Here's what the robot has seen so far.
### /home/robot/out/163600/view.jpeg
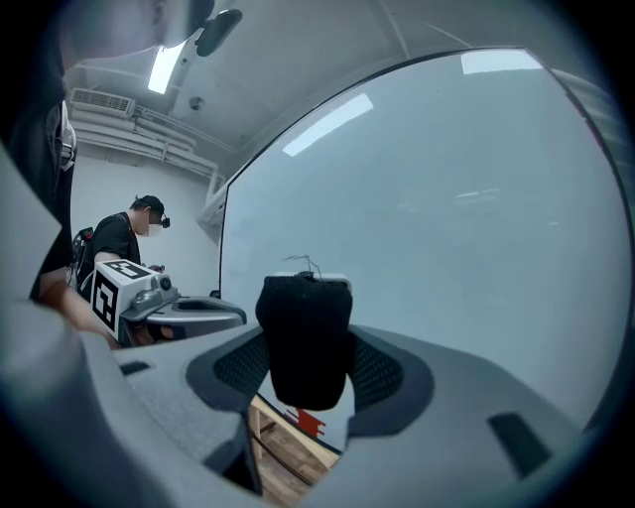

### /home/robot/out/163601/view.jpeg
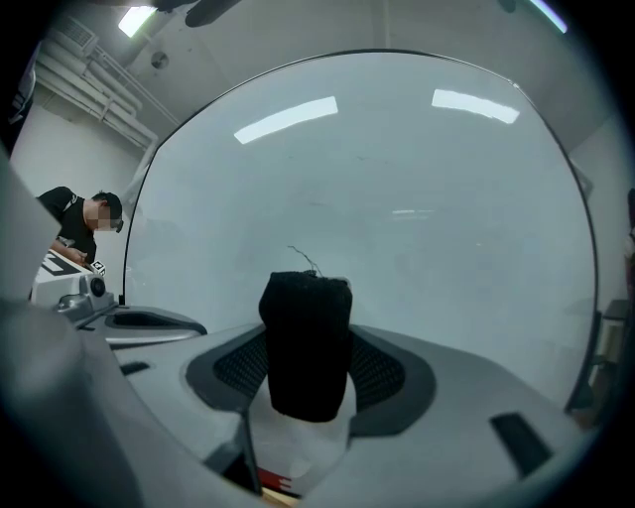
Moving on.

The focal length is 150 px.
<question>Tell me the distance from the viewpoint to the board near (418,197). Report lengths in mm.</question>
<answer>116 millimeters from the camera.</answer>
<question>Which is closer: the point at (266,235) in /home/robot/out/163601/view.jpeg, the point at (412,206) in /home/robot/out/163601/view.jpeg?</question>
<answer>Looks like the point at (412,206) in /home/robot/out/163601/view.jpeg.</answer>
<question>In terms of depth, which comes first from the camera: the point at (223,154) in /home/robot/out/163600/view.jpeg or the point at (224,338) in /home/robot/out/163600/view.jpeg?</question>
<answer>The point at (224,338) in /home/robot/out/163600/view.jpeg is in front.</answer>
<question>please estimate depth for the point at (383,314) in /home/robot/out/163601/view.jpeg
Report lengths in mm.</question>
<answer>It's 111 millimeters away.</answer>
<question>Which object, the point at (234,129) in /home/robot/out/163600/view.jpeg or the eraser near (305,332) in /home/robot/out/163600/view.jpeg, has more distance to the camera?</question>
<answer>My answer is the point at (234,129) in /home/robot/out/163600/view.jpeg.</answer>
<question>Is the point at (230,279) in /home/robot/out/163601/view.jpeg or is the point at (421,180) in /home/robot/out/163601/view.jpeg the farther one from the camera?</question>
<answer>The point at (230,279) in /home/robot/out/163601/view.jpeg lies farther out.</answer>
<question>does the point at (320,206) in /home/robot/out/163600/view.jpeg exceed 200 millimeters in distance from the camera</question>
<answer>Yep.</answer>
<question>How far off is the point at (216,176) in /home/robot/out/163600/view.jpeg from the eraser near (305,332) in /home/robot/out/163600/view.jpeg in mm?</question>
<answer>My estimate is 2616 millimeters.</answer>
